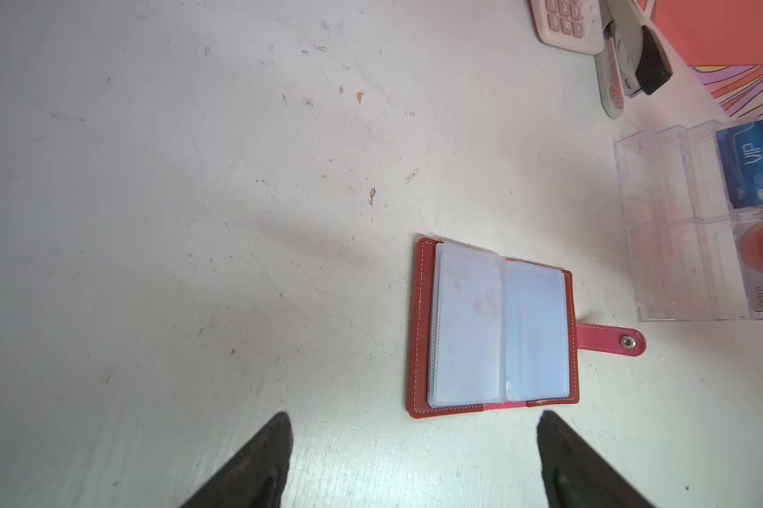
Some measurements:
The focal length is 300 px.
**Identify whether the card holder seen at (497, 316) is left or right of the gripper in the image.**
right

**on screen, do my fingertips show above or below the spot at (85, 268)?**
below

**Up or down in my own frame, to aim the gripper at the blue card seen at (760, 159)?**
up

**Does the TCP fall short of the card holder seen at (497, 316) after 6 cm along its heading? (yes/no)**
yes

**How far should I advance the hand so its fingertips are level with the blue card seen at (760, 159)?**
24.9 cm

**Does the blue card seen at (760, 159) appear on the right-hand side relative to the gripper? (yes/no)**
yes

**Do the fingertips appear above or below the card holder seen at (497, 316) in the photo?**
below

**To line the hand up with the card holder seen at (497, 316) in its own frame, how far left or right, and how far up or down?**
right 6.1 cm / down 4.1 cm

